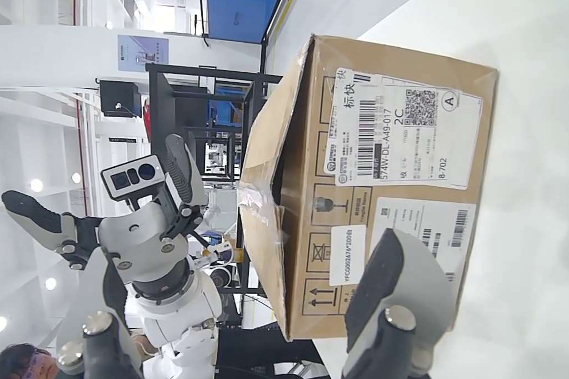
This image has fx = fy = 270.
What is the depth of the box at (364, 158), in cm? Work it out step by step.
Actual span ≈ 23.9 cm
Endpoints: (334, 337), (384, 45)
Span in pixels = √((384 − 334)² + (337 − 45)²) = 296 px
Depth = focal length × actual span ÷ span in pixels = 270 × 23.9 ÷ 296 = 21.8 cm
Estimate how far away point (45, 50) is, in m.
3.436
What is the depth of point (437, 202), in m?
0.222
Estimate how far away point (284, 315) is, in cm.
23.1
